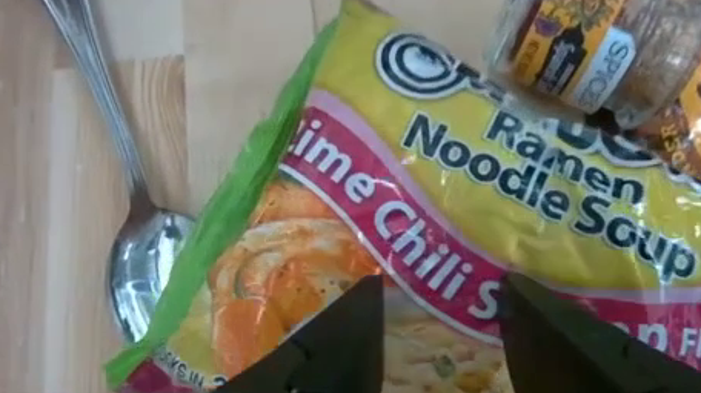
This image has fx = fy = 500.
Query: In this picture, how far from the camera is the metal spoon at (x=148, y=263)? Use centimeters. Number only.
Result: 14.9
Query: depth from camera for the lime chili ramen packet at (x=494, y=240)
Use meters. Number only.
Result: 0.103
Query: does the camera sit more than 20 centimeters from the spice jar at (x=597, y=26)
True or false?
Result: false
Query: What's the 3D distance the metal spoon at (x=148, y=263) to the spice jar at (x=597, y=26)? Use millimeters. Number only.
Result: 138
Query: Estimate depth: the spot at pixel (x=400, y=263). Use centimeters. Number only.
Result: 10.6
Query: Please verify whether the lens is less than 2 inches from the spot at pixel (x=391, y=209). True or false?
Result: false
